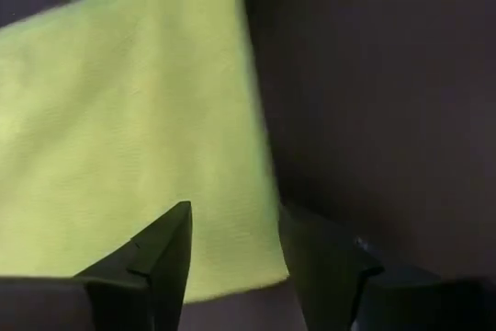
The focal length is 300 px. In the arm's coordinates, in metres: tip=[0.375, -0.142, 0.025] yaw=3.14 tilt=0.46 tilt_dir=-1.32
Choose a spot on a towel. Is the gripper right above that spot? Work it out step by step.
Towel: pixel (87, 148)
Spot straight below the gripper: (237, 217)
Gap right in the picture ≈ -0.075 m
Gap up in the picture ≈ 0.033 m
Picture right, in the arm's axes = (cos(yaw), sin(yaw)) = (cos(3.14), sin(3.14)) = (-1.000, 0.002)
Picture up, in the arm's axes = (-sin(yaw), cos(yaw)) = (-0.002, -1.000)
Move = gap right × picture right + gap up × picture up = -0.075 × (-1.000, 0.002) + 0.033 × (-0.002, -1.000) = (0.075, -0.033) m
Target = tip + move = (0.375, -0.142) + (0.075, -0.033) = (0.450, -0.175) m
Distance to move = √(0.075² + (-0.033)²) = 0.082 m
Lined up (within 0.02 m)? 0.082 ≥ 0.02, so no
